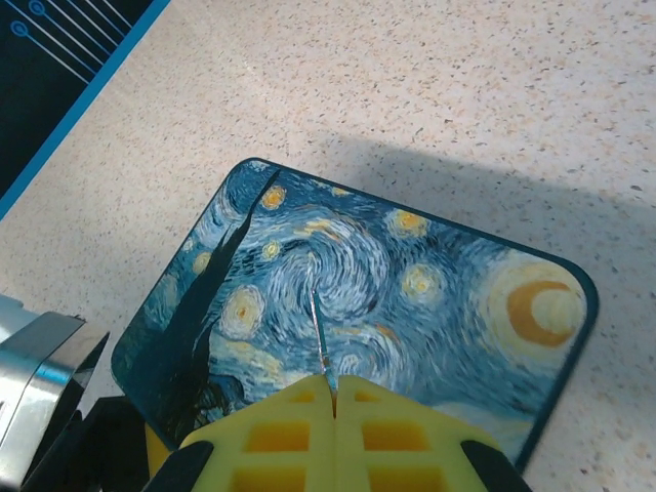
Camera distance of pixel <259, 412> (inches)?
2.9
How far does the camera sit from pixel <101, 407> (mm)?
185
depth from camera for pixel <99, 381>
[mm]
301
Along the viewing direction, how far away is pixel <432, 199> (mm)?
237
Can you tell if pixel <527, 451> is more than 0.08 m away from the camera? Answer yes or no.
Yes
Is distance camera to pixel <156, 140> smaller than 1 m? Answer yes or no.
Yes
